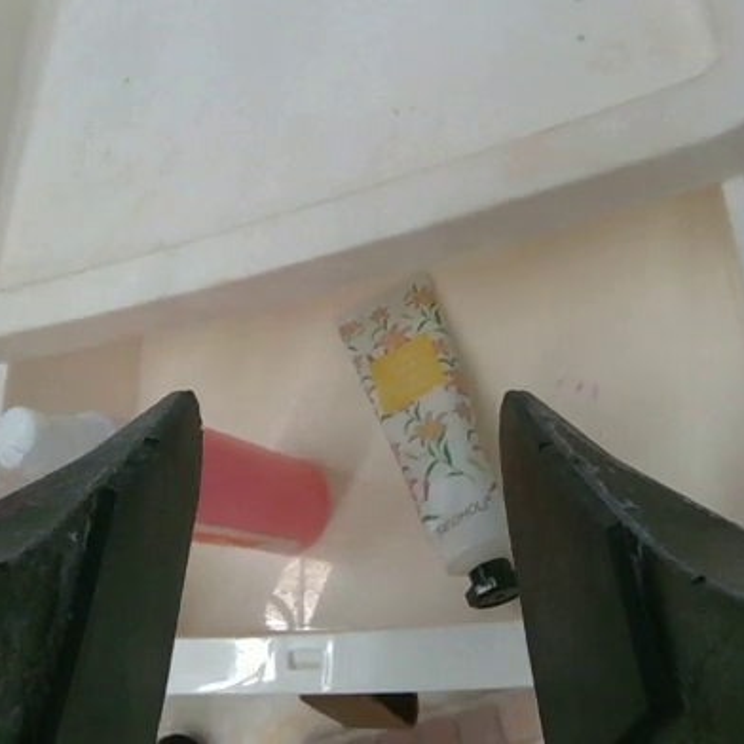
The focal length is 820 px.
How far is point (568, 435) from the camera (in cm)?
11.9
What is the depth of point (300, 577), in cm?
27.5
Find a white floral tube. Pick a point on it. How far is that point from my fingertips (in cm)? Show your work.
Where the fingertips would meet: at (350, 407), depth ≈ 14.9 cm
White floral tube: at (391, 331), depth ≈ 28.5 cm
Forward = object depth − fingertip depth = 28.5 − 14.9 = 13.6 cm
Right of the fingertips ≈ 1.1 cm
Down from the fingertips ≈ -0.8 cm
Total distance = √(forward² + right² + down²) = √(13.6² + 1.1² + (-0.8)²) = 13.7 cm
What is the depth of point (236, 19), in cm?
27.5
